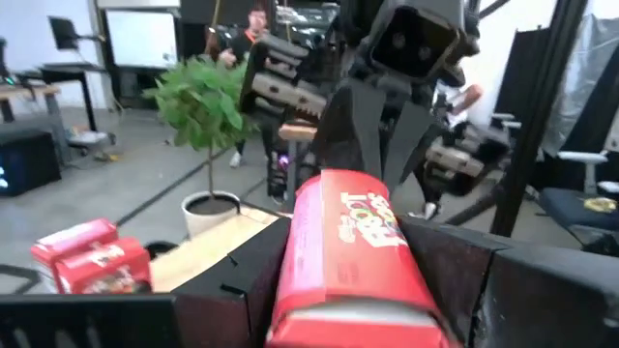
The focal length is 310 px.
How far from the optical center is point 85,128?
3168mm

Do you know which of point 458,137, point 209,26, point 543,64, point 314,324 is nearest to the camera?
point 314,324

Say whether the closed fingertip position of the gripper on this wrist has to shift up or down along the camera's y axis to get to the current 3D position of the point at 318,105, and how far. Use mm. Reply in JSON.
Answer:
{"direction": "up", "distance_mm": 69}

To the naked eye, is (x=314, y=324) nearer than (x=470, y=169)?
Yes

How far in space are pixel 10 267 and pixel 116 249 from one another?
2.092 m

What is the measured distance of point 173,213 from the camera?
2271 millimetres

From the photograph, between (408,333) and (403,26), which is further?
(403,26)

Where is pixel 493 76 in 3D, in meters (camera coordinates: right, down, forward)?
(2.035, -1.116, 3.476)

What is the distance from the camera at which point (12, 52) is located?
114.44 inches

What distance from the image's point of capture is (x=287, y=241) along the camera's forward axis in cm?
9.2

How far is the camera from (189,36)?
338.4 centimetres

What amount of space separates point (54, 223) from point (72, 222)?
10.5 centimetres

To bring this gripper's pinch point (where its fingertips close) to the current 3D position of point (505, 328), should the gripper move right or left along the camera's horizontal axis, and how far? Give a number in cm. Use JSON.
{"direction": "right", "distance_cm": 2.2}

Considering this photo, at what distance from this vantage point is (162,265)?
50.9cm

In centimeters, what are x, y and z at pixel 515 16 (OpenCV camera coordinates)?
(213.2, -167.7, 325.0)

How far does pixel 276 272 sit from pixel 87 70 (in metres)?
3.454

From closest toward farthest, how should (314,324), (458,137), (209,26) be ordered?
(314,324) < (458,137) < (209,26)

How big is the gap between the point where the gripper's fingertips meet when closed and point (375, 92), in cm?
12.0

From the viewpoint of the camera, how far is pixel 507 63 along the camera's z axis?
3.411 m

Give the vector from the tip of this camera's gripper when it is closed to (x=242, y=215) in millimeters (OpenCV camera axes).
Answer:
(-164, 66, 579)

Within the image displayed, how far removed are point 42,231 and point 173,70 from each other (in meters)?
2.174

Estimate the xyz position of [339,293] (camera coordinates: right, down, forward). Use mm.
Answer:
(6, 25, 68)

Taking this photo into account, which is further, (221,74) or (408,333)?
(221,74)

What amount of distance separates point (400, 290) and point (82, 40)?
3440mm

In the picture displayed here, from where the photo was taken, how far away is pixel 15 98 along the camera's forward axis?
218.9 centimetres

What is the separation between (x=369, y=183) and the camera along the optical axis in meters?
0.118

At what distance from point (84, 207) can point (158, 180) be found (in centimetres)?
62.0
